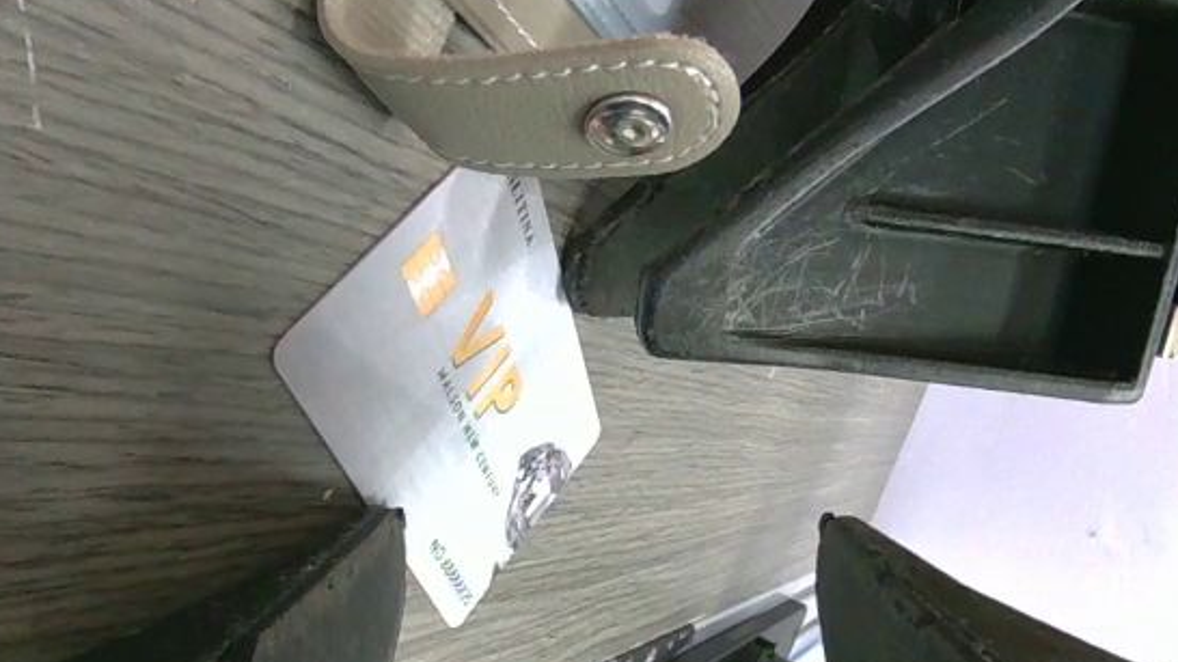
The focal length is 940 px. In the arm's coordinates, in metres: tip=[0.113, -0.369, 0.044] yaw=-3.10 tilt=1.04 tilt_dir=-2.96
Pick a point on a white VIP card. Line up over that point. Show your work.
White VIP card: pixel (432, 365)
Spot straight below the gripper: (452, 466)
Error right in the picture ~ 0.000 m
Error up in the picture ~ 0.023 m
Picture right, in the arm's axes = (cos(yaw), sin(yaw)) = (cos(-3.10), sin(-3.10)) = (-0.999, -0.042)
Picture up, in the arm's axes = (-sin(yaw), cos(yaw)) = (0.042, -0.999)
Move = error right * picture right + error up * picture up = 0.000 * (-0.999, -0.042) + 0.023 * (0.042, -0.999) = (0.001, -0.023) m
Target = tip + move = (0.113, -0.369) + (0.001, -0.023) = (0.114, -0.392) m
Length of the move = sqrt(0.001**2 + (-0.023)**2) = 0.023 m
Already lined up (within 0.02 m)? 0.023 >= 0.02, so no
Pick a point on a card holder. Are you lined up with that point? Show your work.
Card holder: pixel (570, 104)
Spot straight below the gripper: (452, 466)
Error right in the picture ~ -0.002 m
Error up in the picture ~ 0.072 m
Picture right, in the arm's axes = (cos(yaw), sin(yaw)) = (cos(-3.10), sin(-3.10)) = (-0.999, -0.042)
Picture up, in the arm's axes = (-sin(yaw), cos(yaw)) = (0.042, -0.999)
Move = error right * picture right + error up * picture up = -0.002 * (-0.999, -0.042) + 0.072 * (0.042, -0.999) = (0.005, -0.072) m
Target = tip + move = (0.113, -0.369) + (0.005, -0.072) = (0.118, -0.441) m
Length of the move = sqrt(0.005**2 + (-0.072)**2) = 0.072 m
Lined up (within 0.02 m)? 0.072 >= 0.02, so no
